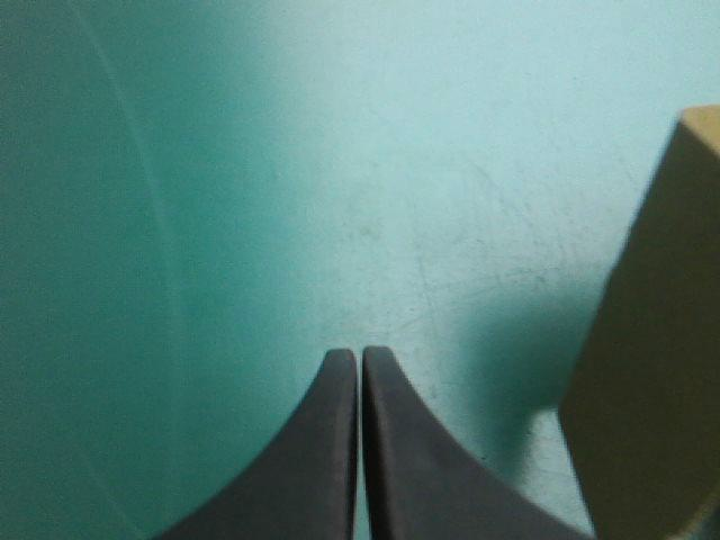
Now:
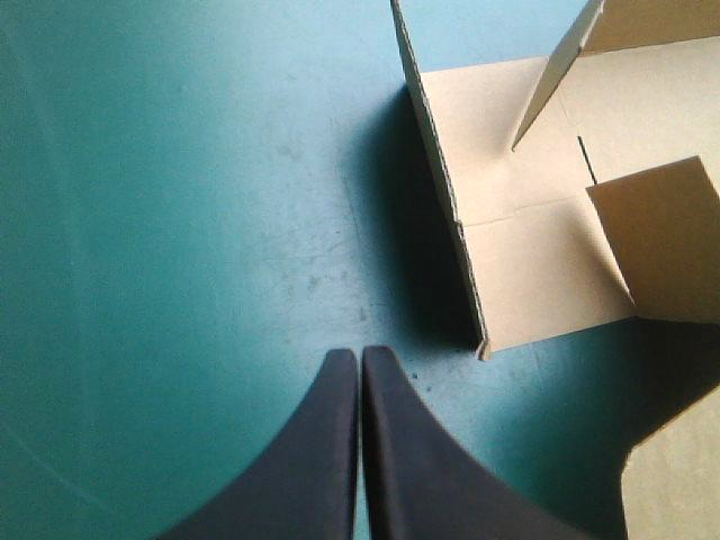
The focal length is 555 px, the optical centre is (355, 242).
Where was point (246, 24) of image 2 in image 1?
[334, 118]
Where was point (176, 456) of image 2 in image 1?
hidden
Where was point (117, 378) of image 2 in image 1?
[206, 443]
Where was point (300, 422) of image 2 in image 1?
on the gripper
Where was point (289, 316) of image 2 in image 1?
hidden
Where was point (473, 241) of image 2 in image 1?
hidden
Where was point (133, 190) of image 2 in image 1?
[229, 267]
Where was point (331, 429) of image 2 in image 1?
on the gripper
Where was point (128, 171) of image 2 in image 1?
[226, 249]
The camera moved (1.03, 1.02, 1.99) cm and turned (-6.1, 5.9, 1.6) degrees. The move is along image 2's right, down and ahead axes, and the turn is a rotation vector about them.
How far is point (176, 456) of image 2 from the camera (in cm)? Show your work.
In image 1: hidden, so can't triangulate
Estimated depth ≈ 27.3 cm
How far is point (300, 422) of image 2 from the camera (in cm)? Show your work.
In image 1: it moves with the camera, so can't triangulate
Estimated depth ≈ 8.6 cm
